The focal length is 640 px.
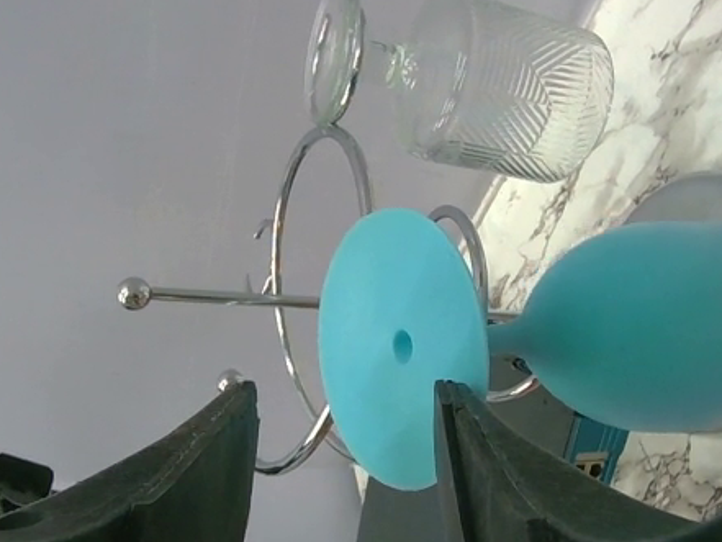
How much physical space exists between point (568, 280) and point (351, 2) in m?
0.129

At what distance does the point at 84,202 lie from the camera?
53.6 centimetres

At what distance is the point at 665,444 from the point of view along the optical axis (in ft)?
1.242

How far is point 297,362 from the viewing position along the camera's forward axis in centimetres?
73.7

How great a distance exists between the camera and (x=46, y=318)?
614 mm

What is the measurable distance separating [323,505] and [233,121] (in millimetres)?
581

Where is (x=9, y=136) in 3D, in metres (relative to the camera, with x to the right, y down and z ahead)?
(-0.260, -0.099, 0.483)

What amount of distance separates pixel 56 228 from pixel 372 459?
0.459 m

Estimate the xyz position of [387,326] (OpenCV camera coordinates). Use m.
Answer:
(0.007, 0.016, 0.182)

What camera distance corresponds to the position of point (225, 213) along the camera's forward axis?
573 millimetres

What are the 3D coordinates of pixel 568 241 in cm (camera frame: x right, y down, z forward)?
(15.7, -2.2, 48.3)

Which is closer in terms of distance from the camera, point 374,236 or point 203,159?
point 374,236

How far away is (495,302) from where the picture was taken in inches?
22.55

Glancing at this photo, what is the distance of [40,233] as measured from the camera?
54.6 centimetres

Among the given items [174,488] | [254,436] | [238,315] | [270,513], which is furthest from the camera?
[270,513]

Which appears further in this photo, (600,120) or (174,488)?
(600,120)

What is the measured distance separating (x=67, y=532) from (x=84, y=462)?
0.820 metres

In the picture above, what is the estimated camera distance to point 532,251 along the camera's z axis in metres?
0.526

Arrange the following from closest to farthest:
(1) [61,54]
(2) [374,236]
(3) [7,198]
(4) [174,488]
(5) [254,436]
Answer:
1. (4) [174,488]
2. (5) [254,436]
3. (2) [374,236]
4. (1) [61,54]
5. (3) [7,198]

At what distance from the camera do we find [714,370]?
0.656 feet

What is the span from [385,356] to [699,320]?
101 mm

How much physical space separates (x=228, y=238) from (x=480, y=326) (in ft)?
1.528

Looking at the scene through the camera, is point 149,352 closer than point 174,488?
No
